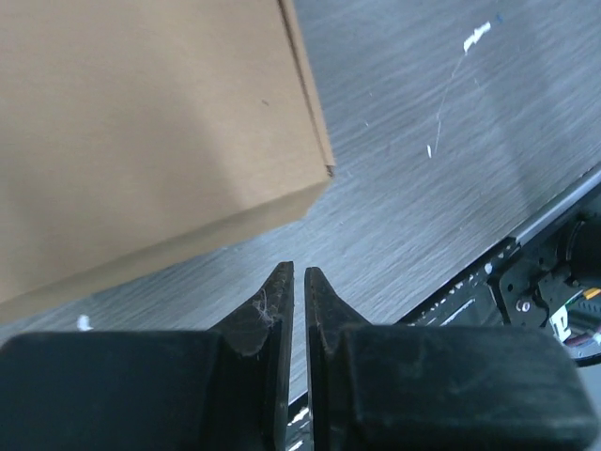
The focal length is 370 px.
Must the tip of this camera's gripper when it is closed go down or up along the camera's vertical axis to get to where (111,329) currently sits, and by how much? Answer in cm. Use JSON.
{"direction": "down", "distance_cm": 3.7}

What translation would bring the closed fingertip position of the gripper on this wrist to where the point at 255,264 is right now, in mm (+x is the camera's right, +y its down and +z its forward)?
(-24, 5, 65)

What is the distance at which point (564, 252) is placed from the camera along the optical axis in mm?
304

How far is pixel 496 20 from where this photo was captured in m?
0.265

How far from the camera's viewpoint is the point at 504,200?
0.290 m

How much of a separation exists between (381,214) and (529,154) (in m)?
0.149

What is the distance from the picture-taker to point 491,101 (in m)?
0.272

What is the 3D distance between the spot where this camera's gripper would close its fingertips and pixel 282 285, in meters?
0.031

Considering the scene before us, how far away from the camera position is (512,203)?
293mm

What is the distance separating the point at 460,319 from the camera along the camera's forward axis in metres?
0.284

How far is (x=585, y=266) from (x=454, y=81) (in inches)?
7.23

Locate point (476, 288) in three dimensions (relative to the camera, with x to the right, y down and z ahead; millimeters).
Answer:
(138, 48, 288)

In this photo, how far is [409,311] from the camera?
26.6 centimetres

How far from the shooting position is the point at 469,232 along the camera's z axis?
0.278 meters

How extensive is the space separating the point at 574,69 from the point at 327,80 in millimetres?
234

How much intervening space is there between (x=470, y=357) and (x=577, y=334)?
1.363 ft

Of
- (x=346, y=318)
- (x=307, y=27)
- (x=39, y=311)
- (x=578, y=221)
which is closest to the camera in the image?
(x=346, y=318)

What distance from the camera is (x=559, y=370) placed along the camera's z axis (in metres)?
0.032

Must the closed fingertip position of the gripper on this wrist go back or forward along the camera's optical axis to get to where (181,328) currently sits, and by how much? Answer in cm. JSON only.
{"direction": "forward", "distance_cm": 5.2}

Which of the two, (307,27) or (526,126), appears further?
(526,126)

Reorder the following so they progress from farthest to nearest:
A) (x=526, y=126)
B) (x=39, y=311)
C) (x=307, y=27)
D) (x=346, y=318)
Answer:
(x=526, y=126) > (x=307, y=27) > (x=39, y=311) > (x=346, y=318)

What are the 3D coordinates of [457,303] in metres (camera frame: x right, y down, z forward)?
(0.121, 0.059, 0.281)

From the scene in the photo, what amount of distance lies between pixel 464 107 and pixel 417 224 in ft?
0.299

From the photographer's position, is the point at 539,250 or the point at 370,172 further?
the point at 539,250

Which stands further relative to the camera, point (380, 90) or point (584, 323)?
point (584, 323)

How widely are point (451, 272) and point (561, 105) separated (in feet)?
0.569

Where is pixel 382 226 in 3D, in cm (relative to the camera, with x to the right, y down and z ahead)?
(5.5, 0.0, 24.7)
